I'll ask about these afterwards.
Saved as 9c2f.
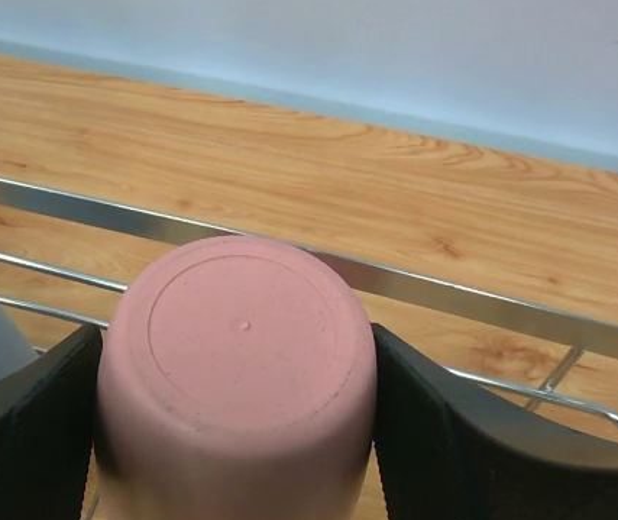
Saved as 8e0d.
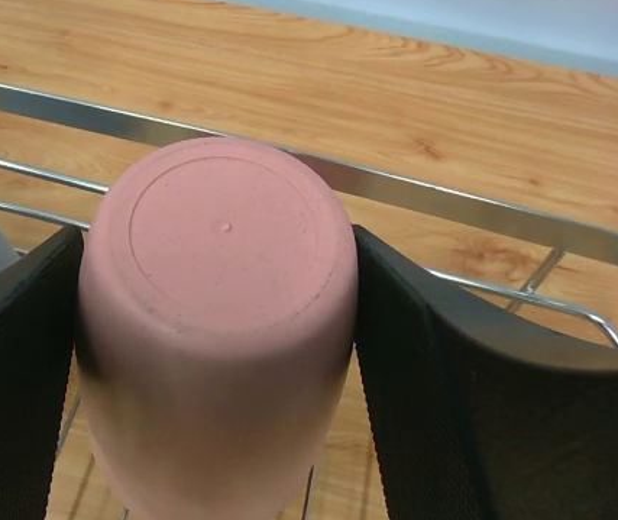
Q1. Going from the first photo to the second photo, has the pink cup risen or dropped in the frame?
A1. Risen

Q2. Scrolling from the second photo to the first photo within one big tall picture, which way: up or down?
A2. Up

